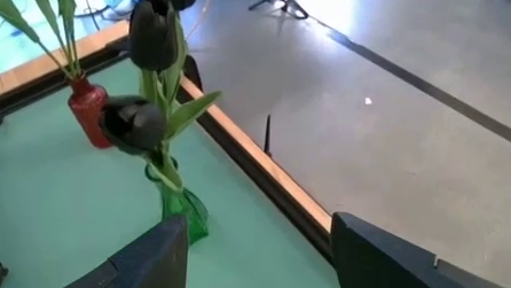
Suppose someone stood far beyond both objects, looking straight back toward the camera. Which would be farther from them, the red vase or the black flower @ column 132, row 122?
the black flower

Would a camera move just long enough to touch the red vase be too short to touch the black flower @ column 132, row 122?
no

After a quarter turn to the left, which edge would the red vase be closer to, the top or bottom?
bottom

